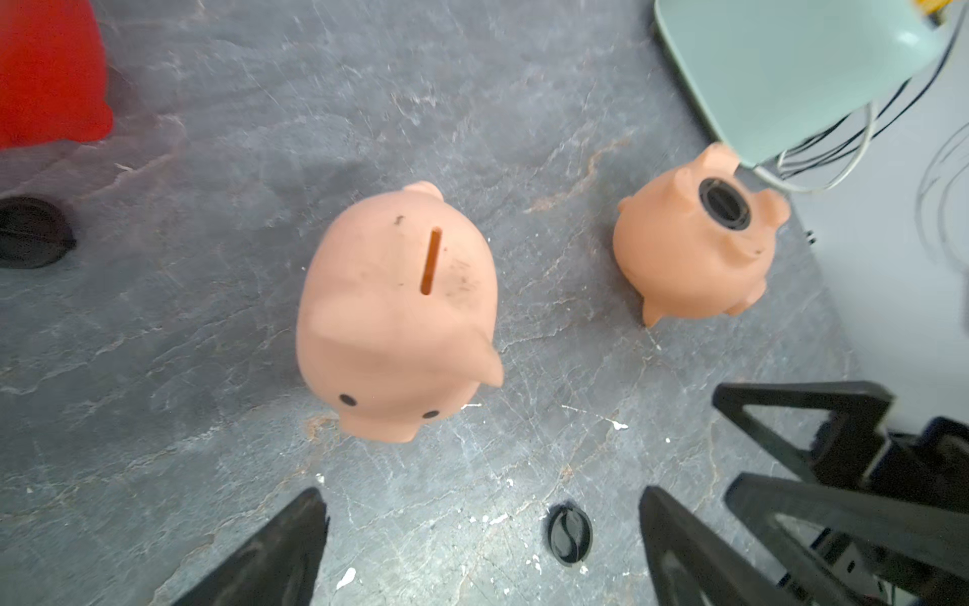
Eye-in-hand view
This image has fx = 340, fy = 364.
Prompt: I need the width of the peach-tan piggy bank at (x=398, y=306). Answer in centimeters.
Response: roughly 9.8 centimeters

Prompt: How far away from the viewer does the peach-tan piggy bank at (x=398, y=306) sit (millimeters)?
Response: The peach-tan piggy bank at (x=398, y=306) sits about 136 millimeters away.

